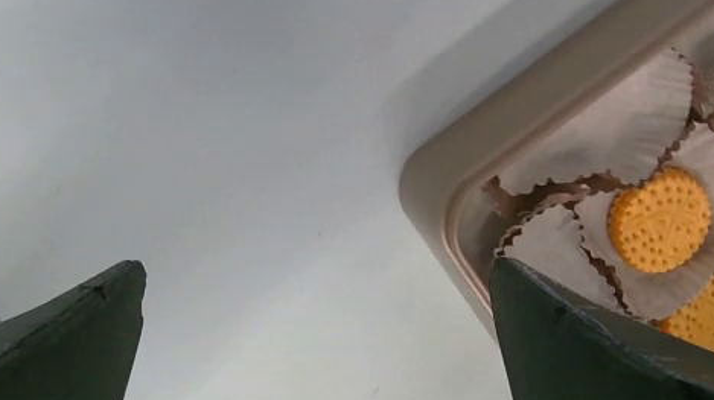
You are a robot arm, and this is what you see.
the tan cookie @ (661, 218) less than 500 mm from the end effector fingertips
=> yes
